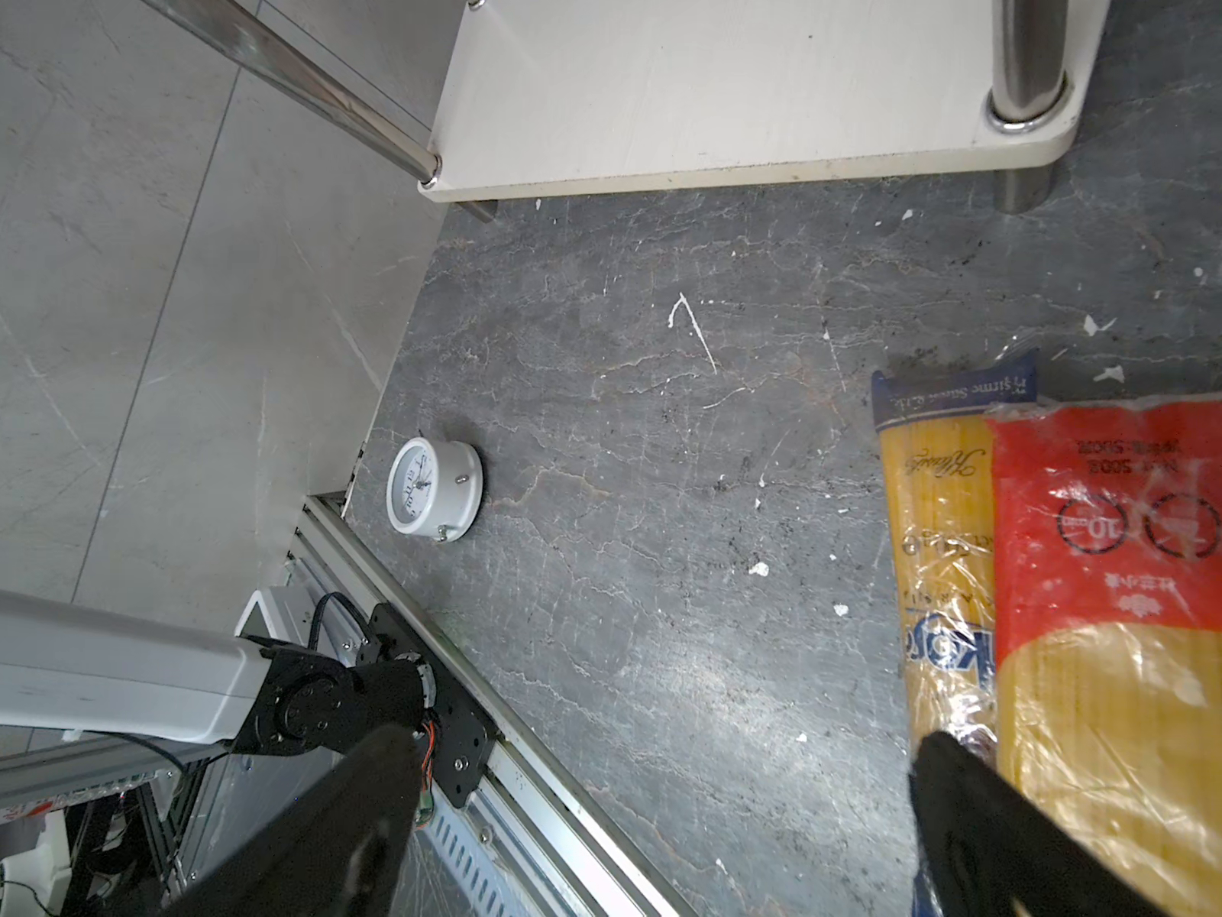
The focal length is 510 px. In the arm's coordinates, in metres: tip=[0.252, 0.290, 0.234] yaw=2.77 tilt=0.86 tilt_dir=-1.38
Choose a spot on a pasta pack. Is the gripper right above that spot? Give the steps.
Pasta pack: at (1147, 737)
Where the gripper would land: (875, 639)
Offset right in the picture ≈ 0.097 m
Offset up in the picture ≈ -0.020 m
Picture right, in the arm's axes = (cos(yaw), sin(yaw)) = (cos(2.77), sin(2.77)) = (-0.932, 0.363)
Picture up, in the arm's axes = (-sin(yaw), cos(yaw)) = (-0.363, -0.932)
Move = offset right · picture right + offset up · picture up = 0.097 · (-0.932, 0.363) + (-0.020) · (-0.363, -0.932) = (-0.083, 0.054) m
New position = tip + move = (0.252, 0.290) + (-0.083, 0.054) = (0.169, 0.344) m
Length of the move = √((-0.083)² + 0.054²) = 0.099 m
Lined up (within 0.02 m)? 0.099 ≥ 0.02, so no
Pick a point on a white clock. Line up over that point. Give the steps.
White clock: at (434, 485)
Where the gripper would land: (875, 639)
Offset right in the picture ≈ -0.329 m
Offset up in the picture ≈ 0.105 m
Picture right, in the arm's axes = (cos(yaw), sin(yaw)) = (cos(2.77), sin(2.77)) = (-0.932, 0.363)
Picture up, in the arm's axes = (-sin(yaw), cos(yaw)) = (-0.363, -0.932)
Move = offset right · picture right + offset up · picture up = -0.329 · (-0.932, 0.363) + 0.105 · (-0.363, -0.932) = (0.269, -0.217) m
New position = tip + move = (0.252, 0.290) + (0.269, -0.217) = (0.521, 0.073) m
Length of the move = √(0.269² + (-0.217)²) = 0.346 m
Lined up to begin with (within 0.02 m)? 0.346 ≥ 0.02, so no
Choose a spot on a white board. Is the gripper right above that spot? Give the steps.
White board: at (597, 93)
Where the gripper would land: (875, 639)
Offset right in the picture ≈ -0.142 m
Offset up in the picture ≈ 0.348 m
Picture right, in the arm's axes = (cos(yaw), sin(yaw)) = (cos(2.77), sin(2.77)) = (-0.932, 0.363)
Picture up, in the arm's axes = (-sin(yaw), cos(yaw)) = (-0.363, -0.932)
Move = offset right · picture right + offset up · picture up = -0.142 · (-0.932, 0.363) + 0.348 · (-0.363, -0.932) = (0.006, -0.376) m
New position = tip + move = (0.252, 0.290) + (0.006, -0.376) = (0.258, -0.086) m
Length of the move = √(0.006² + (-0.376)²) = 0.376 m
Lined up (within 0.02 m)? 0.376 ≥ 0.02, so no
